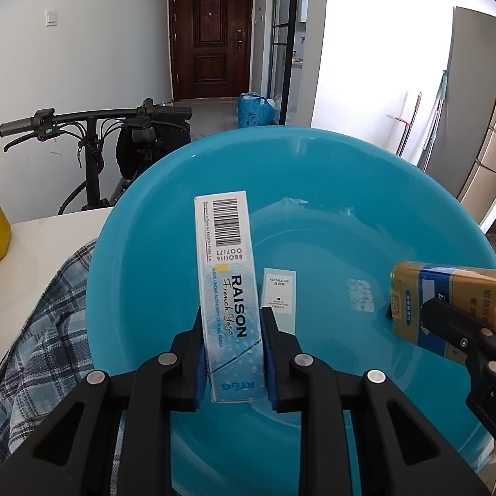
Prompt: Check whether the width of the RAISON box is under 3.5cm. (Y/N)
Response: Y

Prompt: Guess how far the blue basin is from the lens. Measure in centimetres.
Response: 24.5cm

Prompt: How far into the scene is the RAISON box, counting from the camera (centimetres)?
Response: 8.9cm

